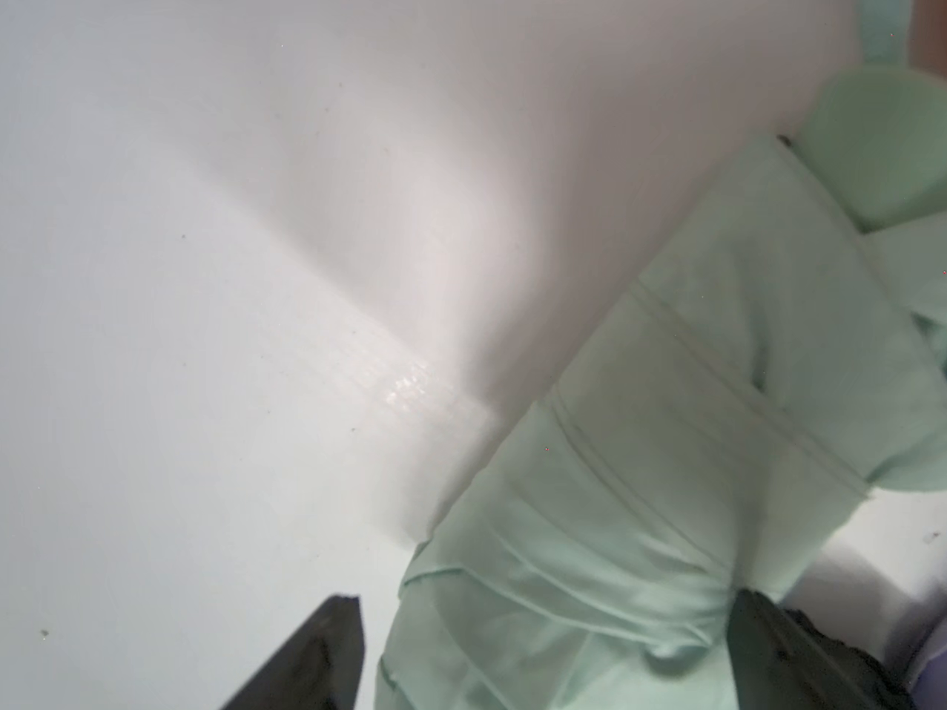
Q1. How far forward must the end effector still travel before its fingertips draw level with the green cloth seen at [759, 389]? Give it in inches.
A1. 0.8 inches

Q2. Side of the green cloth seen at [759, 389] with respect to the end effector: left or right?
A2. Right

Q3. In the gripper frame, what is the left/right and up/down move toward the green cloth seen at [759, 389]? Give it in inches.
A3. Right: 1.7 inches, up: 1.3 inches

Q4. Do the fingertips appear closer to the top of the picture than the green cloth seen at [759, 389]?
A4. No

